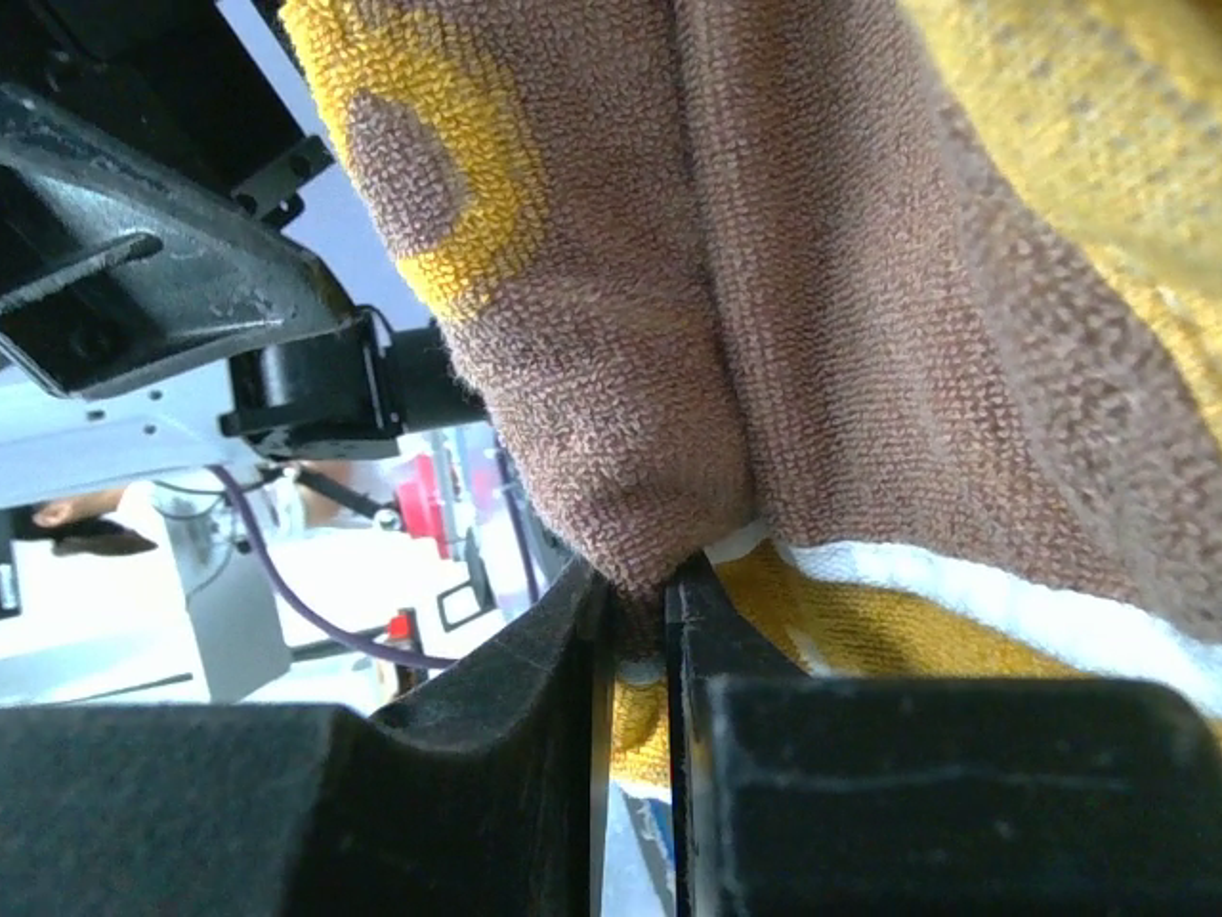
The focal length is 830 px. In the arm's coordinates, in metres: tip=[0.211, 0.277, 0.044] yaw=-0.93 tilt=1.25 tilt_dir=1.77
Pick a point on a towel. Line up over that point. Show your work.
Towel: pixel (949, 297)
Going straight down, the gripper lands at: (749, 538)
Gap right in the picture: about 0.031 m
Gap up in the picture: about 0.052 m
Picture right, in the arm's axes = (cos(yaw), sin(yaw)) = (cos(-0.93), sin(-0.93)) = (0.598, -0.802)
Picture up, in the arm's axes = (-sin(yaw), cos(yaw)) = (0.802, 0.598)
Move = gap right * picture right + gap up * picture up = 0.031 * (0.598, -0.802) + 0.052 * (0.802, 0.598) = (0.060, 0.006) m
Goal = tip + move = (0.211, 0.277) + (0.060, 0.006) = (0.271, 0.283) m
Length of the move = sqrt(0.060^2 + 0.006^2) = 0.060 m
Lined up already (within 0.02 m)? 0.060 >= 0.02, so no
